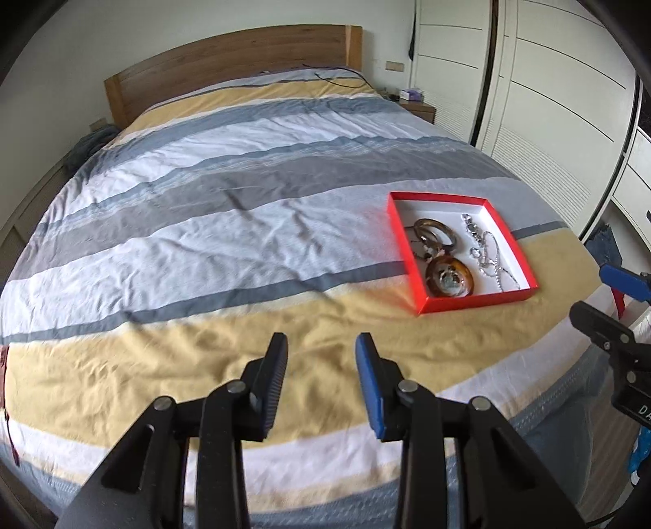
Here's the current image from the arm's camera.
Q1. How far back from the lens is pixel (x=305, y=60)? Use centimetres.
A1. About 123.4 centimetres.

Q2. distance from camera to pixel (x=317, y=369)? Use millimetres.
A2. About 241 millimetres.

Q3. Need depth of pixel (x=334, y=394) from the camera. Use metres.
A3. About 0.227 metres.

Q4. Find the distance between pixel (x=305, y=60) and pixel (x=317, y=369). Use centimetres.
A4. About 183.9 centimetres.

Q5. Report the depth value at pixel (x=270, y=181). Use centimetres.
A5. About 46.5 centimetres.

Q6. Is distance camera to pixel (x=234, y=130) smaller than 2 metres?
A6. Yes.

